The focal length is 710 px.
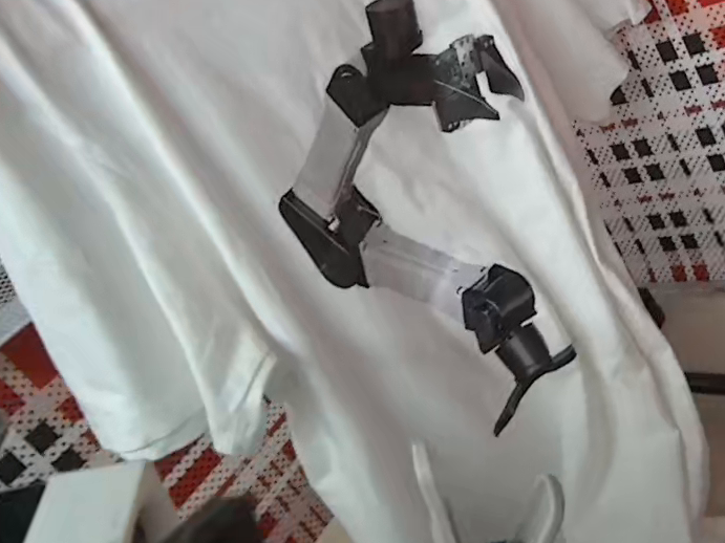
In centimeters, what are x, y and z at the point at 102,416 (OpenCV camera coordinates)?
(-13.7, 7.2, 48.2)

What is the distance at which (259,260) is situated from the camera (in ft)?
1.551

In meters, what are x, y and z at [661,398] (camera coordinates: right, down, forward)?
(0.234, 0.097, 0.537)

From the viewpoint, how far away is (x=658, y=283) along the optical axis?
2.778 ft

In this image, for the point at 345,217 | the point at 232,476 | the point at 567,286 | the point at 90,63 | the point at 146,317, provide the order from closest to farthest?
the point at 90,63 → the point at 146,317 → the point at 345,217 → the point at 567,286 → the point at 232,476

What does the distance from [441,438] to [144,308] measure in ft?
0.711

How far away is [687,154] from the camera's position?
2.285ft

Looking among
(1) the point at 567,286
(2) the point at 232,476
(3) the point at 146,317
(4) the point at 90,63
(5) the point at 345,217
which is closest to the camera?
(4) the point at 90,63

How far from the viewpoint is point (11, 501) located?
0.195 meters

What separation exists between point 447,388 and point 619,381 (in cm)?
13.5

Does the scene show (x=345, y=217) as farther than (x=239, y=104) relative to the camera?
Yes

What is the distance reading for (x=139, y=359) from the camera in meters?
0.467

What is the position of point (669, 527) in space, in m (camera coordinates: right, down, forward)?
(0.220, 0.174, 0.498)

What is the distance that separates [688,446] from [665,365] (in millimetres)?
59

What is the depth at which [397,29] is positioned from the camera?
500mm

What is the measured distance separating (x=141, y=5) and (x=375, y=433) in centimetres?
28.7

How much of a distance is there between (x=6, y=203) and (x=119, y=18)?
0.107 meters

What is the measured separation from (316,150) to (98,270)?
13.6cm

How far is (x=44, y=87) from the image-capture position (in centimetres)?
42.8

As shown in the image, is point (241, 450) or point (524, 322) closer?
point (241, 450)

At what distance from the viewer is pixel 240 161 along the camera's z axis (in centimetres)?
47.0

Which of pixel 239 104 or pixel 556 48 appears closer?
pixel 239 104

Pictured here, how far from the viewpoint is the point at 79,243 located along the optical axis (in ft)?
1.469
